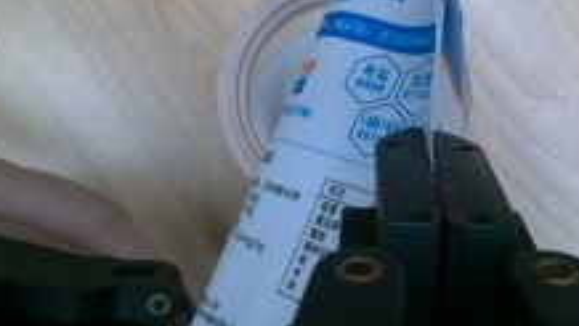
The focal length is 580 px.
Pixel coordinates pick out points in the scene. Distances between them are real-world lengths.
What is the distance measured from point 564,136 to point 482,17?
6.9 cm

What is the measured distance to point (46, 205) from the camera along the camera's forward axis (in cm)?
18.3

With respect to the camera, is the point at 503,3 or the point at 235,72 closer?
the point at 235,72

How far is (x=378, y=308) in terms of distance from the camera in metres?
0.066

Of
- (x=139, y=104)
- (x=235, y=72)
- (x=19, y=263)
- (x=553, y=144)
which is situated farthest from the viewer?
(x=139, y=104)

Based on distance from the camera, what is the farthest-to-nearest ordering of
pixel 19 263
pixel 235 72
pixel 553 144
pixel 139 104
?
pixel 139 104
pixel 553 144
pixel 235 72
pixel 19 263

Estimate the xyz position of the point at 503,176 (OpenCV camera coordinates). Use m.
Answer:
(0.100, 0.006, 0.260)

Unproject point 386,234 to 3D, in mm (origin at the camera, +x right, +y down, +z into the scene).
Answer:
(14, 10, 80)

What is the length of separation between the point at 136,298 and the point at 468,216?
90 mm

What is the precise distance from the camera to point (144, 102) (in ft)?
0.915

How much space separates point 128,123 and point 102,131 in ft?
0.041

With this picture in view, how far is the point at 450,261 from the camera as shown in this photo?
0.079 m

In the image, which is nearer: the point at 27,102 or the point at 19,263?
the point at 19,263

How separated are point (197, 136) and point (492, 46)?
0.145 meters

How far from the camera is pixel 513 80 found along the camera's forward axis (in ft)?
0.862

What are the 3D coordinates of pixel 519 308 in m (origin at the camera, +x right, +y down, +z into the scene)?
(0.028, 0.018, 0.068)

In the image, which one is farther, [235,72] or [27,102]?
[27,102]

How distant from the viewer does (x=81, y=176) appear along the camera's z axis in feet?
0.916

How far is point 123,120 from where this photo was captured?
27.9 centimetres

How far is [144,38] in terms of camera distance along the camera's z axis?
0.922 feet

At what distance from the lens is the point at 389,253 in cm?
7.7
